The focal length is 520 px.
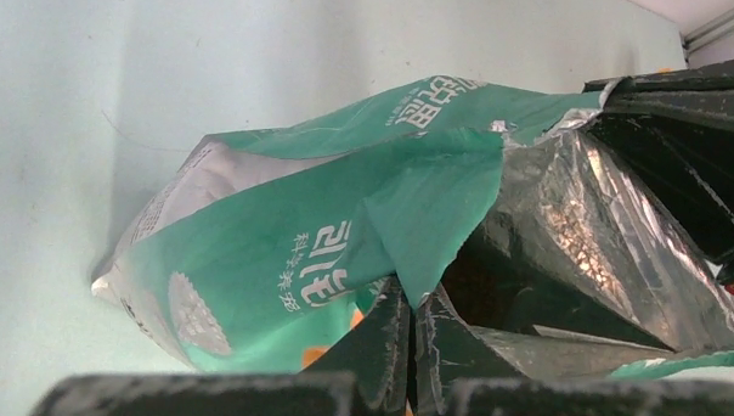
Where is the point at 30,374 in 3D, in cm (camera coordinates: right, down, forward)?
(-23.7, 11.8, 39.3)

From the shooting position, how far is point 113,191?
0.448 m

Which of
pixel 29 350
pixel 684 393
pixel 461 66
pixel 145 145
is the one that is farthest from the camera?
pixel 461 66

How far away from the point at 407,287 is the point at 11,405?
1.257 feet

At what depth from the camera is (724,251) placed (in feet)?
0.552

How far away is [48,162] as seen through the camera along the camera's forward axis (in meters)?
0.434

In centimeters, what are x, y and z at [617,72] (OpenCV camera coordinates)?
(40.0, -21.6, 79.6)

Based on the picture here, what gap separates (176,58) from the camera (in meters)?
0.501

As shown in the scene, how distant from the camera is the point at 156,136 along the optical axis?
0.474 m

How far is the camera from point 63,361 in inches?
15.85

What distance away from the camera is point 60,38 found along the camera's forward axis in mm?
464

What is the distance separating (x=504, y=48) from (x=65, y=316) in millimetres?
581

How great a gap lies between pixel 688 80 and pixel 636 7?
0.850 m

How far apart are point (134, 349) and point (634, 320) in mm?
381

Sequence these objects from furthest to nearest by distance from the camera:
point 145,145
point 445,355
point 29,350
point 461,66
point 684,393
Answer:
point 461,66 → point 145,145 → point 29,350 → point 445,355 → point 684,393

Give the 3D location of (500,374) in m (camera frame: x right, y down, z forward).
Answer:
(0.020, 0.025, 0.077)

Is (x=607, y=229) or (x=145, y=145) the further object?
(x=145, y=145)

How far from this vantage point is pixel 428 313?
10.6cm

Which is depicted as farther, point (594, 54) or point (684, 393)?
point (594, 54)

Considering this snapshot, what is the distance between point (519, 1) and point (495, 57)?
12.0 centimetres

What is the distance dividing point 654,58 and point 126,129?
0.819m

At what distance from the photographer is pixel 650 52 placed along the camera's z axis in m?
0.853

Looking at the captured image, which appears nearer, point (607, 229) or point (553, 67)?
point (607, 229)
